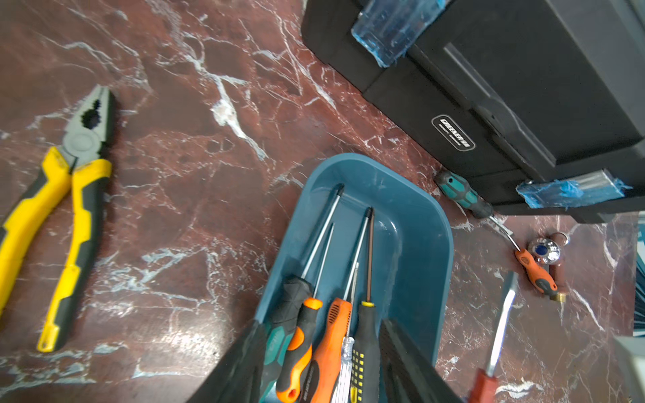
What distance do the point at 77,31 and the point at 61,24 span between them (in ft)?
0.033

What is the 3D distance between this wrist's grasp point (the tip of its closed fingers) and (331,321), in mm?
137

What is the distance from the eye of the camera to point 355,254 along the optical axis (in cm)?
24.9

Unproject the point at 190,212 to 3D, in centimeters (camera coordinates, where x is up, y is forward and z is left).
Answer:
(-0.9, 19.9, 11.5)

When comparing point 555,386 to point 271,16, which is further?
point 555,386

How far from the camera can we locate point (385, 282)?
263 millimetres

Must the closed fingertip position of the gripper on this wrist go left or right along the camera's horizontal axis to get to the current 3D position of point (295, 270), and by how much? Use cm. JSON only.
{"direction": "left", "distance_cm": 2.6}

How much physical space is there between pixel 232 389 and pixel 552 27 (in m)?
0.256

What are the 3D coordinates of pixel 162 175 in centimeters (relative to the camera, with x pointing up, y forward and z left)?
(2.1, 19.4, 13.7)

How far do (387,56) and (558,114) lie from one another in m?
0.153

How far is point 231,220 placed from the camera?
0.691 feet

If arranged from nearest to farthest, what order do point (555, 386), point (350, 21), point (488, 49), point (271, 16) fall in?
1. point (488, 49)
2. point (350, 21)
3. point (271, 16)
4. point (555, 386)

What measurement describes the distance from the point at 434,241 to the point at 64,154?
319mm

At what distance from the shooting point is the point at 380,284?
259 mm

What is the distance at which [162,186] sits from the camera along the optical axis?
0.634ft

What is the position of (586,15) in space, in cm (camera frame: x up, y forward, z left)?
(11.3, 14.7, -17.3)

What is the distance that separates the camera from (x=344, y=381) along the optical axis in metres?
0.215

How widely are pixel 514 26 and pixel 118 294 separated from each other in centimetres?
34.6

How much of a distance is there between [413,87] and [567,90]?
11.6 centimetres

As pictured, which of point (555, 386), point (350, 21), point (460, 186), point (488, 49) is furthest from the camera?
point (555, 386)

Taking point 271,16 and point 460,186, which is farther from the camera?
point 460,186

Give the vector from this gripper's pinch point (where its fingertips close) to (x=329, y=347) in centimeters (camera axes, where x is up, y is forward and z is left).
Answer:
(-7.6, 11.3, -0.7)

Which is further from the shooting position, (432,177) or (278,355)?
(432,177)

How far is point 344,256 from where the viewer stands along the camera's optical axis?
0.247m

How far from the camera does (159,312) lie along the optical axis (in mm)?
182

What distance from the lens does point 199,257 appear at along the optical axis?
7.77 inches

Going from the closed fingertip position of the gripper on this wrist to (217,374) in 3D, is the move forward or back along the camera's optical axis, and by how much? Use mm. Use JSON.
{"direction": "back", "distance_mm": 31}
